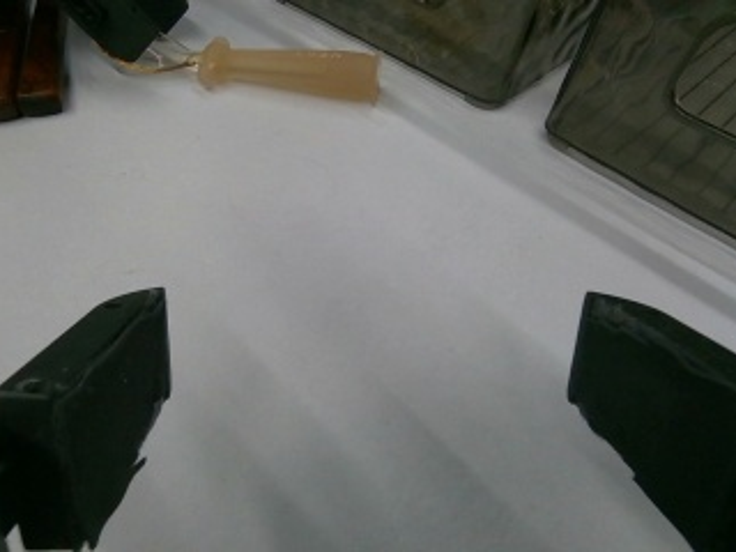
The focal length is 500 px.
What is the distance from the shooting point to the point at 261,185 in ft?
0.584

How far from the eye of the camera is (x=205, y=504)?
0.366 ft

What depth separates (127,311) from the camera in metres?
0.075

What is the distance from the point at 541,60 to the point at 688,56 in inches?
2.78

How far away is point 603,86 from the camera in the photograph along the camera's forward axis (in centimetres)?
18.0

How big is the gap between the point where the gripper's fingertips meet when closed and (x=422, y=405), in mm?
37

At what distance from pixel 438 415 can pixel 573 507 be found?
0.119 ft

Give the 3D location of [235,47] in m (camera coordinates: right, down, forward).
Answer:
(-0.064, -0.111, 0.236)

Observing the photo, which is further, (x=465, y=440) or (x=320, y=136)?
(x=320, y=136)

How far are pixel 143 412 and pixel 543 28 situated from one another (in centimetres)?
20.4

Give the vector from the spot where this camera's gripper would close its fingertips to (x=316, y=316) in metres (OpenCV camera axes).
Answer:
(-0.013, 0.005, 0.033)

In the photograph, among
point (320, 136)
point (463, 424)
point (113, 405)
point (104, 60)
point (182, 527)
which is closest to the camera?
point (113, 405)

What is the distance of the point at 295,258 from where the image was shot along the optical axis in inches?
6.25

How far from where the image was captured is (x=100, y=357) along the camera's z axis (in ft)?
0.209

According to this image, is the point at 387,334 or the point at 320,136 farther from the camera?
the point at 320,136

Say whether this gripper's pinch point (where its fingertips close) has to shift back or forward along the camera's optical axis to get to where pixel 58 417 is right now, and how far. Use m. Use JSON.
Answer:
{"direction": "back", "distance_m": 0.058}

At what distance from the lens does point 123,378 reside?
68mm

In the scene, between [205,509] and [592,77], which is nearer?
[205,509]

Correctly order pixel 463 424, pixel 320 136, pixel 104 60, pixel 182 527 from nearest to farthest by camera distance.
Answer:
1. pixel 182 527
2. pixel 463 424
3. pixel 320 136
4. pixel 104 60

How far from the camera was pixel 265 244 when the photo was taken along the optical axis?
161 mm

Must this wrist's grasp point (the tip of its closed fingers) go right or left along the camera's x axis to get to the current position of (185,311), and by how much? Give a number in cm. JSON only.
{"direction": "left", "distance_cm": 5.2}

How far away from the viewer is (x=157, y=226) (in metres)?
0.162

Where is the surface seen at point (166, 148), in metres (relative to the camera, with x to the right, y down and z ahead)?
(-0.078, -0.049, 0.187)

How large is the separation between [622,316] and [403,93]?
0.538ft

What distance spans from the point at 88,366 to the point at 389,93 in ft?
0.620

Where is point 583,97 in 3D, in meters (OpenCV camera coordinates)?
(0.077, -0.064, 0.187)

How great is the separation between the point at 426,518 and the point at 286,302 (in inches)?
2.71
